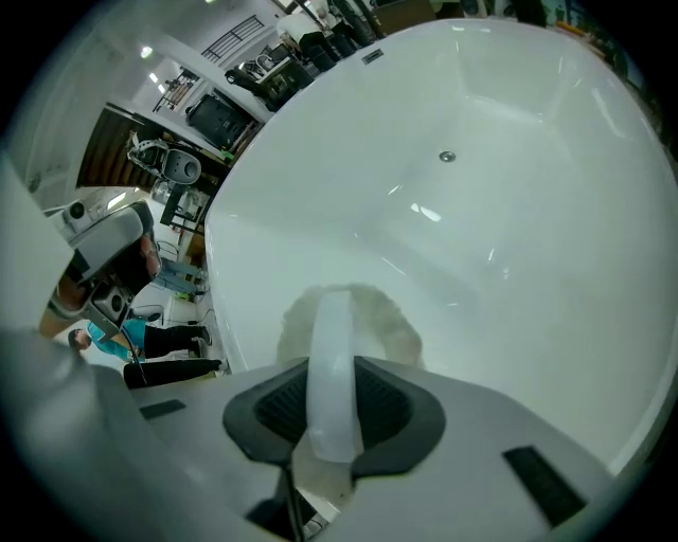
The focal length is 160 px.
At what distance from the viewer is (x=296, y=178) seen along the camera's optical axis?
423 millimetres

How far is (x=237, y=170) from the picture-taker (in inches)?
12.65

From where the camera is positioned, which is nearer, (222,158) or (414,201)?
(414,201)

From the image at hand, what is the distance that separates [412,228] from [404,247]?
7.9 cm

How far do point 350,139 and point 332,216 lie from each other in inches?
10.73

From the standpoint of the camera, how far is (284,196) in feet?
1.429

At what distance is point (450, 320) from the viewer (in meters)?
0.391

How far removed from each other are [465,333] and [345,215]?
0.548 metres

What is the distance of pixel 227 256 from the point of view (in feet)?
1.084

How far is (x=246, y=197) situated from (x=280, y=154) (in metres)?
0.151

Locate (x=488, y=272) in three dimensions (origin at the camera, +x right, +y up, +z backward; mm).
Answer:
(423, 19, -358)

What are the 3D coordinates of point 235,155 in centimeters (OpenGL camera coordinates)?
(-159.4, 190.9, -184.3)

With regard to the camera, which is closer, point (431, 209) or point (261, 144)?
point (261, 144)

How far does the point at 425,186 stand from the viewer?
1.686 ft

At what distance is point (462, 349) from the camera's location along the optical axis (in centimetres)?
35.6

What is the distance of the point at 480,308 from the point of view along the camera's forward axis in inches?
13.97

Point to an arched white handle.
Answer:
(334, 361)

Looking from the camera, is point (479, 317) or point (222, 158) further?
point (222, 158)
